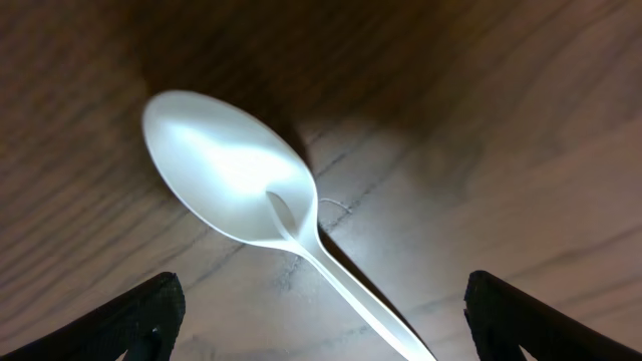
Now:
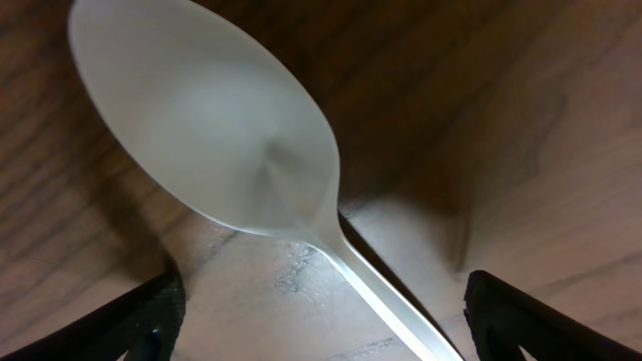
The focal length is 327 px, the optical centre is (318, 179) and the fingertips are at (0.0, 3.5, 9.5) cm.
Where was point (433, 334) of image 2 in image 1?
[399, 324]
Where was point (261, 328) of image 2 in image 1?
[262, 319]
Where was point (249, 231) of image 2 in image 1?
[253, 243]
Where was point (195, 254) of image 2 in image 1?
[212, 260]
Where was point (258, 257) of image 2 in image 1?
[260, 263]
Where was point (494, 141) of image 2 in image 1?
[431, 176]
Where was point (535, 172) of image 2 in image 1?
[465, 199]
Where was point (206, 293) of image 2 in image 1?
[219, 291]
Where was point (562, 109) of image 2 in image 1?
[479, 155]
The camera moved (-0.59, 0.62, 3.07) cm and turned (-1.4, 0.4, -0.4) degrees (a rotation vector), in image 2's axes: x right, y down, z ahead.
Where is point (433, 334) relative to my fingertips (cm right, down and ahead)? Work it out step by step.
Same point in image 1: (399, 324)
Lens distortion: small
With the camera's turn undone = (399, 324) rotated by (1.4, -0.4, 0.4) degrees = (395, 315)
Parallax in x = 395 − 433 = -38 px
Pixels from centre = 395 − 318 = 77 px
Depth = (focal length × move right − pixels from centre × move ahead) ÷ parallax = (327 × (-0.59) − 77 × 3.07) ÷ (-38) = (-192.93 − 236.39) ÷ (-38) = -429.32 ÷ (-38) = 11.3 cm
Right of the camera = (x − centre x) × depth ÷ focal length = (433 − 318) × 11.3 ÷ 327 = 4.0 cm
Down from the camera = (y − centre y) × depth ÷ focal length = (334 − 179) × 11.3 ÷ 327 = 5.4 cm
Offset = (right, down, depth) − fingertips = (4.0, 5.4, 11.3) − (0.0, 3.5, 9.5) = (4.0, 1.9, 1.8) cm
Between the fingers? no
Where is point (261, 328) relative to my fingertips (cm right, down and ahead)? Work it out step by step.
Same point in image 1: (262, 319)
Lens distortion: small
With the camera's turn undone = (262, 319) rotated by (1.4, -0.4, 0.4) degrees = (259, 309)
Parallax in y = 309 − 328 = -19 px
Pixels from centre = 309 − 179 = 130 px
Depth = (focal length × move down − pixels from centre × move ahead) ÷ parallax = (327 × 0.62 − 130 × 3.07) ÷ (-19) = (202.74 − 399.1) ÷ (-19) = -196.36 ÷ (-19) = 10.3 cm
Right of the camera = (x − centre x) × depth ÷ focal length = (261 − 318) × 10.3 ÷ 327 = -1.8 cm
Down from the camera = (y − centre y) × depth ÷ focal length = (328 − 179) × 10.3 ÷ 327 = 4.7 cm
Offset = (right, down, depth) − fingertips = (-1.8, 4.7, 10.3) − (0.0, 3.5, 9.5) = (-1.8, 1.2, 0.8) cm
Between the fingers? maybe
